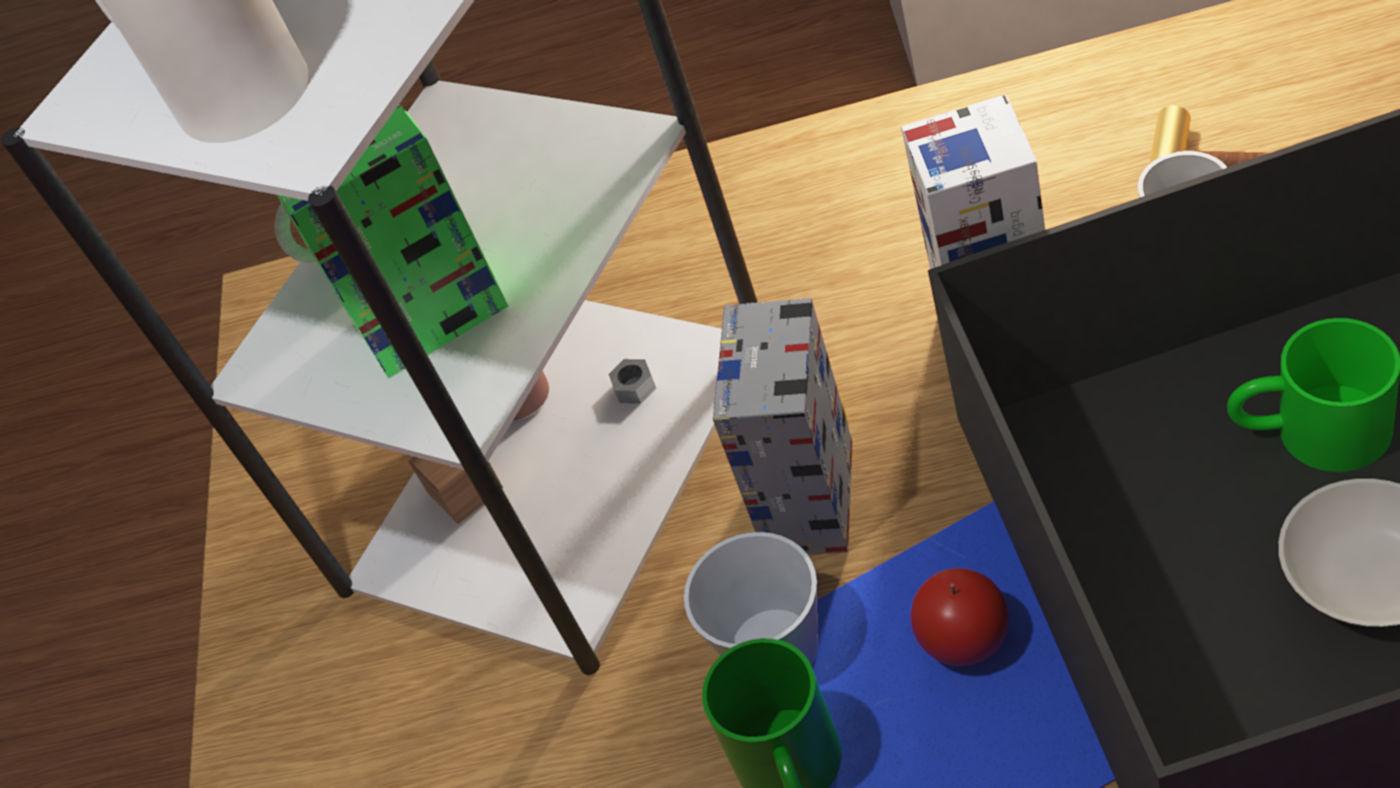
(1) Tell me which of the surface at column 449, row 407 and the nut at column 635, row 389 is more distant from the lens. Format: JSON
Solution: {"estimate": "nut at column 635, row 389"}
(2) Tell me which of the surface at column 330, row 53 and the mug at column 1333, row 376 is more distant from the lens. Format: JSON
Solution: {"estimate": "mug at column 1333, row 376"}
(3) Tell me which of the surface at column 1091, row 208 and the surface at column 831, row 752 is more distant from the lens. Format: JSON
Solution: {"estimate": "surface at column 1091, row 208"}
